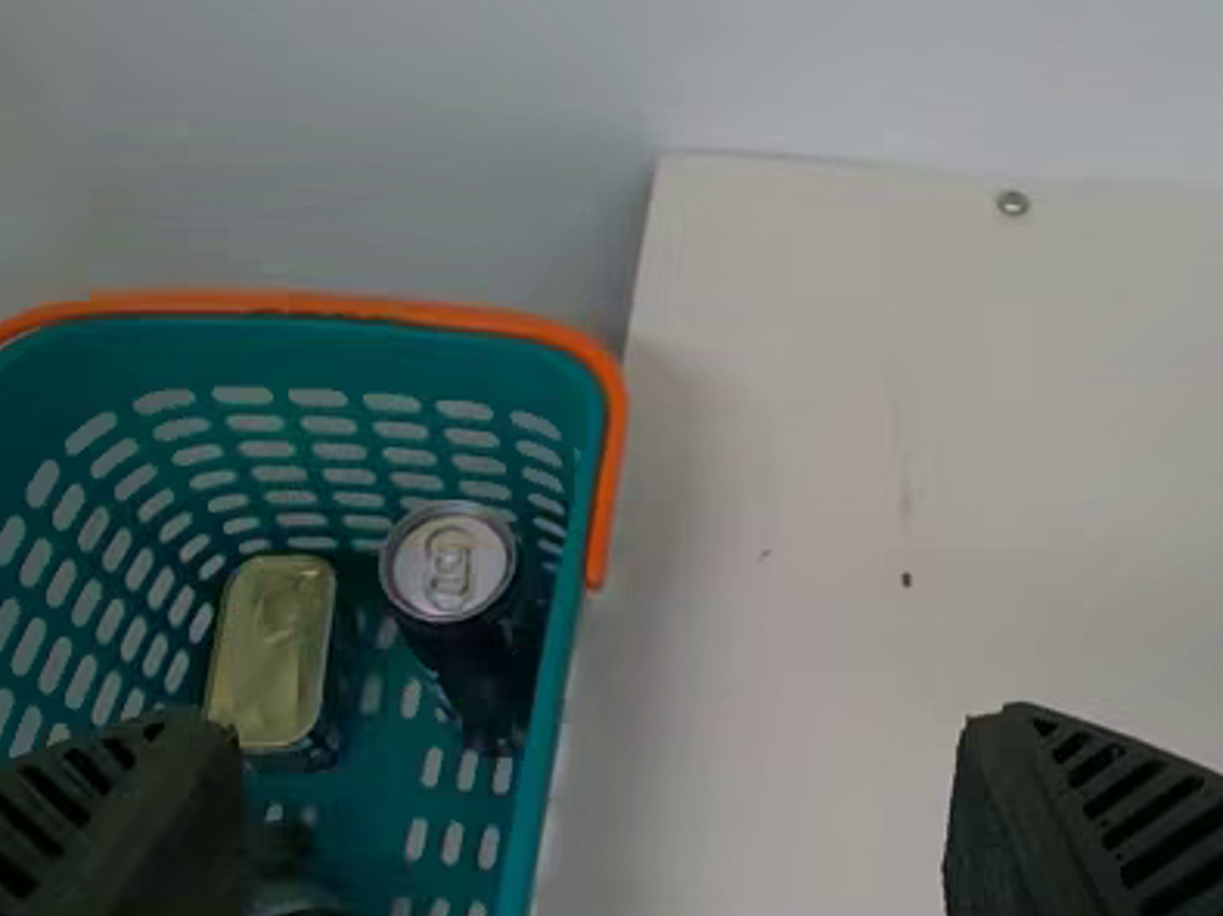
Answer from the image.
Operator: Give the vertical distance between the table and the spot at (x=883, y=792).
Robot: Approx. 0 mm.
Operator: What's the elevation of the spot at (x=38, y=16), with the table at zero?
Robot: Approx. 70 mm.
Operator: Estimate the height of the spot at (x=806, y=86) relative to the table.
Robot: Approx. 44 mm.
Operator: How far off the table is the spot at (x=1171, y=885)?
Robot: Approx. 342 mm.
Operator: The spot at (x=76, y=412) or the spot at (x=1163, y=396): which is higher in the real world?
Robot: The spot at (x=76, y=412).
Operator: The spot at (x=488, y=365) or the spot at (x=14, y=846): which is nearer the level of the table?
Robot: The spot at (x=488, y=365).
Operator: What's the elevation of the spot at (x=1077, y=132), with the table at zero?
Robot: Approx. 26 mm.
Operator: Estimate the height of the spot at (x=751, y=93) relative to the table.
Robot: Approx. 39 mm.
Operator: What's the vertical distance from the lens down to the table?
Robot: Approx. 433 mm.
